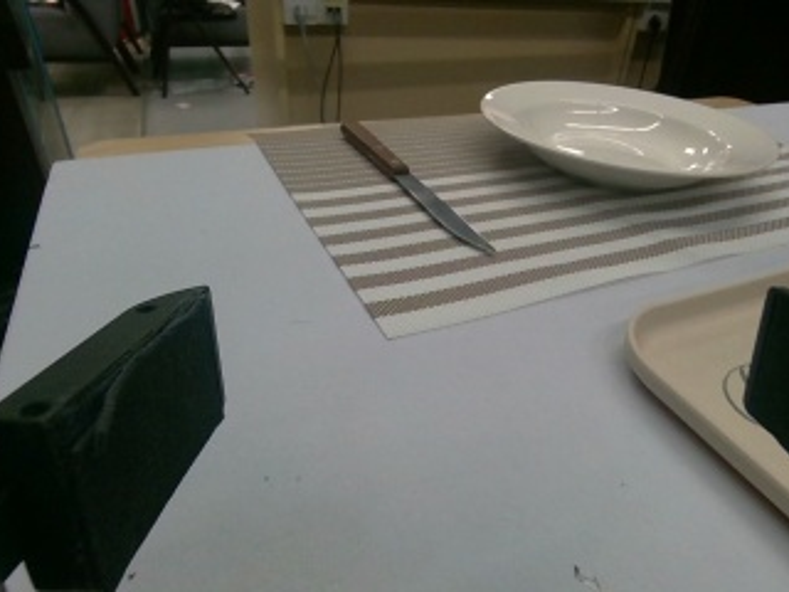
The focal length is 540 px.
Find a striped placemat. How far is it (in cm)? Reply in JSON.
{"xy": [578, 235], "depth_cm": 31.4}
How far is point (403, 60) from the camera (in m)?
1.59
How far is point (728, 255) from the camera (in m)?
0.31
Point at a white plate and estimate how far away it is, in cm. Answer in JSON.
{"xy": [632, 139], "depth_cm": 44.7}
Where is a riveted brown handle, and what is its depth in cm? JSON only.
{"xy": [358, 136], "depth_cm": 40.5}
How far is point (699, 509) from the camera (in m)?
0.17
